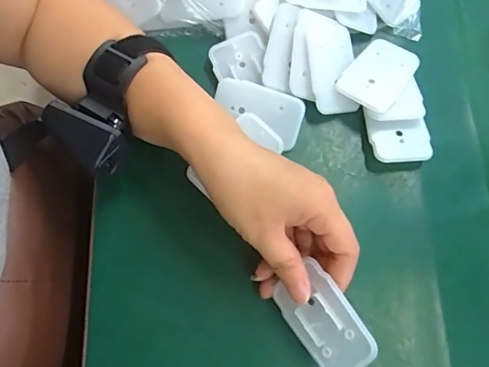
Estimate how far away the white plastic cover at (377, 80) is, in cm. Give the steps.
Opposite edges: (397, 45), (359, 104)
True size ≈ 5.5 cm
Apparent size = √((397 − 359)² + (104 − 45)²) = 70 px
Focal length ≈ 460 px
Distance = focal length × true size / apparent size = 460 × 5.5 / 70 = 36.1 cm
